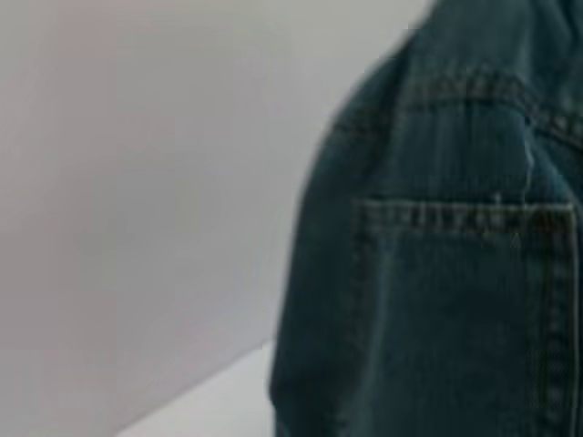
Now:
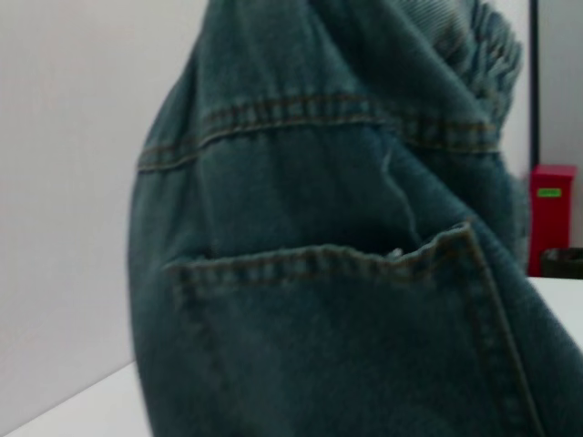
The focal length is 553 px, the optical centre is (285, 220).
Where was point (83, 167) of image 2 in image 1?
[268, 154]
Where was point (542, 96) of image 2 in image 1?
out of view
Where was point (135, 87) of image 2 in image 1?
[309, 78]
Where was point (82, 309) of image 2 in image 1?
[267, 281]
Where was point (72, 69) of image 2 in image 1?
[261, 66]
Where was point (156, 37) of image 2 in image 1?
[326, 30]
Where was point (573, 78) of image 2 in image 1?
out of view
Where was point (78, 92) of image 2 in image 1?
[265, 86]
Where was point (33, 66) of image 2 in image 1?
[232, 65]
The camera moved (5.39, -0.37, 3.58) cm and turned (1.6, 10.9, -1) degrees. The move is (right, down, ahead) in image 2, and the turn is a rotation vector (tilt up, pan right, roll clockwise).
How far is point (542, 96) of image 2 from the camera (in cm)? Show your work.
Same point in image 1: out of view, so can't triangulate
Depth by eye ≈ 144.4 cm
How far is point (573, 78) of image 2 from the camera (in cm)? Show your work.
Same point in image 1: out of view, so can't triangulate
Depth by eye ≈ 139.2 cm
